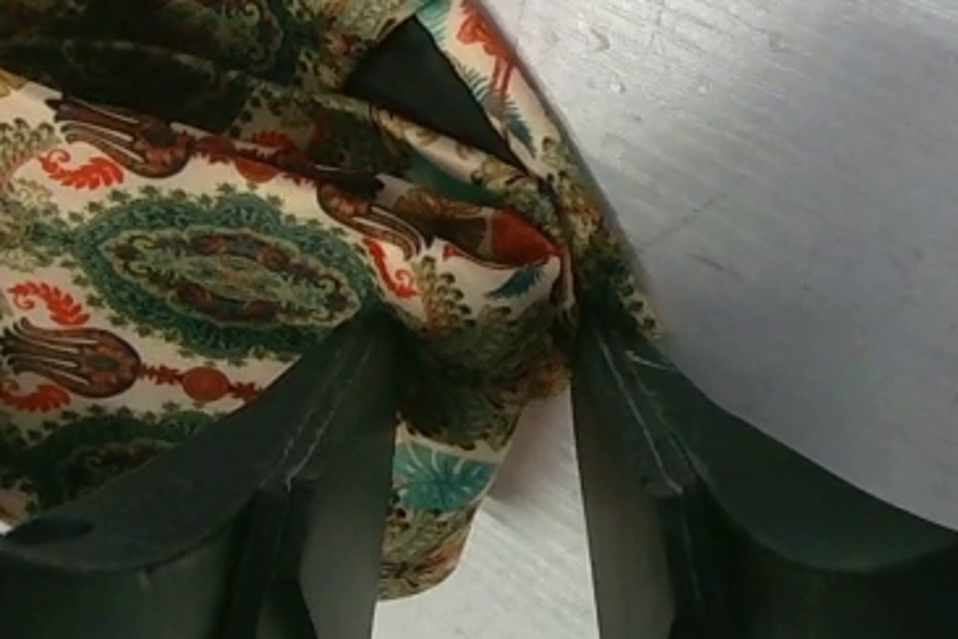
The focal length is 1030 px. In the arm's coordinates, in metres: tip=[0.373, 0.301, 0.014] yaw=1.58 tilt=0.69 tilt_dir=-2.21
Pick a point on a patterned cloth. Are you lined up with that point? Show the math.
Patterned cloth: at (150, 200)
Where the gripper would land if lowered vertically: (471, 299)
Error right in the image ≈ -0.035 m
Error up in the image ≈ 0.017 m
Image right, in the arm's axes = (cos(yaw), sin(yaw)) = (cos(1.58), sin(1.58)) = (-0.009, 1.000)
Image up, in the arm's axes = (-sin(yaw), cos(yaw)) = (-1.000, -0.009)
Move = error right × image right + error up × image up = -0.035 × (-0.009, 1.000) + 0.017 × (-1.000, -0.009) = (-0.017, -0.035) m
Target = tip + move = (0.373, 0.301) + (-0.017, -0.035) = (0.356, 0.266) m
Distance to move = √((-0.017)² + (-0.035)²) = 0.039 m
Lined up (within 0.02 m)? 0.039 ≥ 0.02, so no
